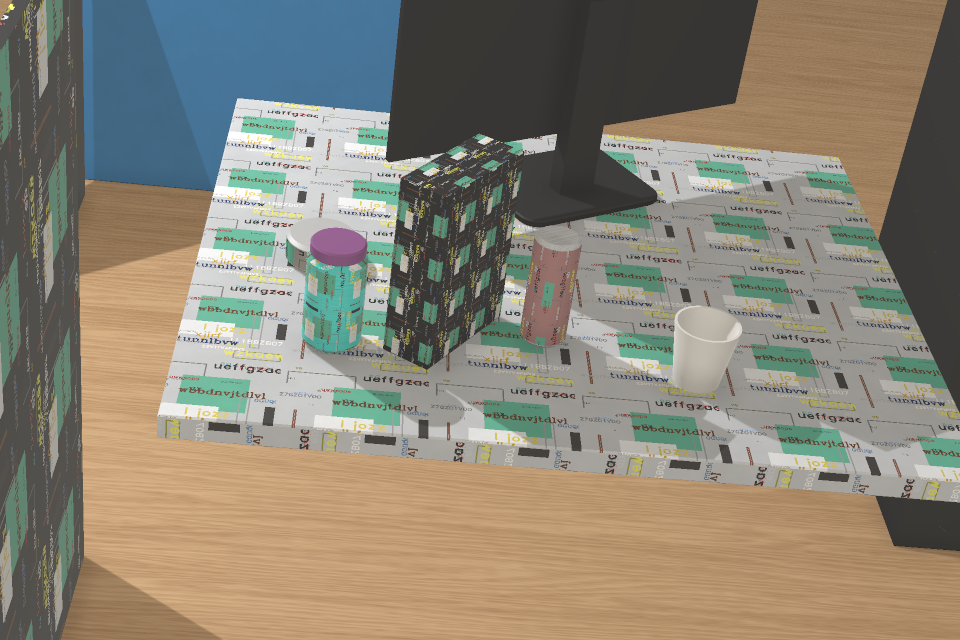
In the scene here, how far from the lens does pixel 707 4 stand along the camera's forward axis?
2123mm

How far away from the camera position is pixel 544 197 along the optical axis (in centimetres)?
210.7

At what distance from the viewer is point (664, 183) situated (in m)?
2.206

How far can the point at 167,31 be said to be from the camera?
143.80 inches

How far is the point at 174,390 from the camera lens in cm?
166.3

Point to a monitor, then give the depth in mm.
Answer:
(560, 85), 2056 mm

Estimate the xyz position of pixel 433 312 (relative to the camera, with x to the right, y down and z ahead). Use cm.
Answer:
(-5.0, -0.8, 171.1)

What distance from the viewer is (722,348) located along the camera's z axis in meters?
1.734

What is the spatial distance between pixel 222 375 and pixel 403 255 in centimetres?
23.0

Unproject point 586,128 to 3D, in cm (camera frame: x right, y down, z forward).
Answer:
(13.9, -25.0, 208.3)

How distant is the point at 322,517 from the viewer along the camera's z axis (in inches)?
114.05

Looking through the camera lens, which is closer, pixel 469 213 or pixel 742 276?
pixel 469 213

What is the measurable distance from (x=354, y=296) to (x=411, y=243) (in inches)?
3.52

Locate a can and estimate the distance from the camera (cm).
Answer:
(550, 286), 176.9 cm

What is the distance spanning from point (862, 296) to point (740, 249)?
0.553ft

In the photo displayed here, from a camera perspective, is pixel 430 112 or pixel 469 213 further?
pixel 430 112

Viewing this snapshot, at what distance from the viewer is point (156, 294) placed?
11.351 feet

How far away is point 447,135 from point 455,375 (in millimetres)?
384

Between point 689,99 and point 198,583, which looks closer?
point 689,99
